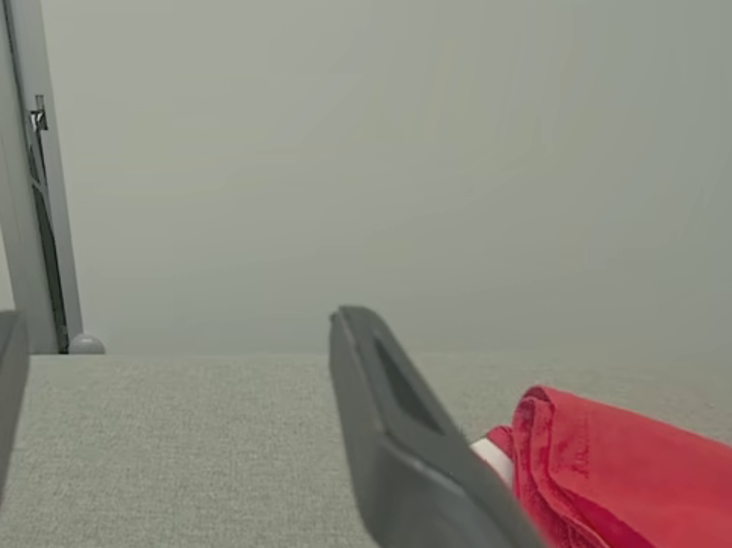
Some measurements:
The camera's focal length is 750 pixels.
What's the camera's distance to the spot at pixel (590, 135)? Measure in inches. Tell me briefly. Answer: 27.6 in, roughly.
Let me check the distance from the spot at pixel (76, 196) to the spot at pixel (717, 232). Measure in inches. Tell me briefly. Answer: It comes to 22.6 in.
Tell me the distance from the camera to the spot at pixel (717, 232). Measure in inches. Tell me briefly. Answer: The depth is 29.1 in.
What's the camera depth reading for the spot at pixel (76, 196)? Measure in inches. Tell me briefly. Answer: Its depth is about 27.1 in.
